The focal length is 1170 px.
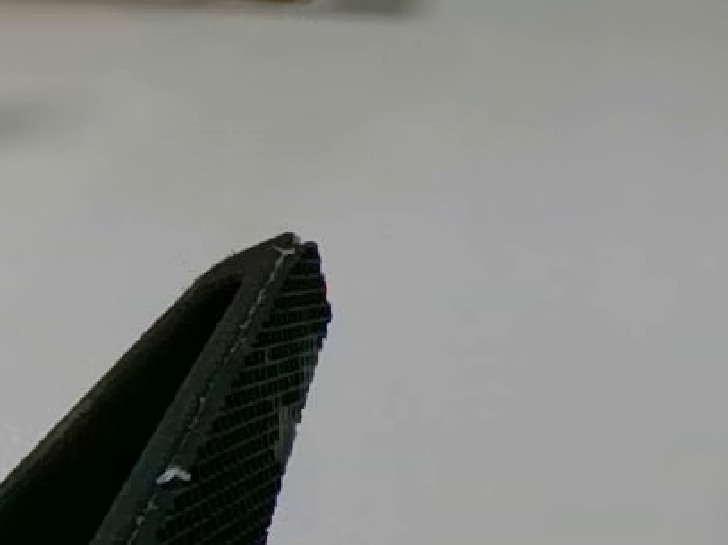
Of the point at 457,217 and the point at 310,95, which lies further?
the point at 310,95

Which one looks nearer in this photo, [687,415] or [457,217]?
[687,415]

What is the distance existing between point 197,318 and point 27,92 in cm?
43.7

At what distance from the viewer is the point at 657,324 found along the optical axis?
400mm

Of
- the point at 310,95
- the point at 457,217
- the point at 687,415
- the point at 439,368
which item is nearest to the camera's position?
the point at 687,415

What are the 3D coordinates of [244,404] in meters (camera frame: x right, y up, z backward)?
(-0.010, -0.012, -0.106)

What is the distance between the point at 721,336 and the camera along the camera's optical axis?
0.392 metres

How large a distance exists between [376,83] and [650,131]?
120 mm

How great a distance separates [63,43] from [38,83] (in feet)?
0.099

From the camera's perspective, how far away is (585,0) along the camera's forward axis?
22.12 inches

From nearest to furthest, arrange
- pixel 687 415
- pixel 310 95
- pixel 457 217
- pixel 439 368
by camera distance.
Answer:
pixel 687 415 → pixel 439 368 → pixel 457 217 → pixel 310 95

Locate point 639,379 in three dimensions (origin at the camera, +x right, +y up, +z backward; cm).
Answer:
(9.1, -3.6, -37.9)

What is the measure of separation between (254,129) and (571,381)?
0.186 metres

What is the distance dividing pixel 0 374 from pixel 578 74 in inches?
10.32

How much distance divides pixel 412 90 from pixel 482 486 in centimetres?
21.6

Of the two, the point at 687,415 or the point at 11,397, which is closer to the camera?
the point at 687,415

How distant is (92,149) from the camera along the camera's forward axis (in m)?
0.497

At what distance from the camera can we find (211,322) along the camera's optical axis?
0.371ft

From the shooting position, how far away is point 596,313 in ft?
1.331

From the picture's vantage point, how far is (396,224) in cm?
45.2

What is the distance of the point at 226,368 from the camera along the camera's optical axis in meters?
0.105

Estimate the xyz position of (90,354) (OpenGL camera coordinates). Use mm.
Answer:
(-85, -27, -411)

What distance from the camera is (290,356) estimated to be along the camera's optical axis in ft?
0.386
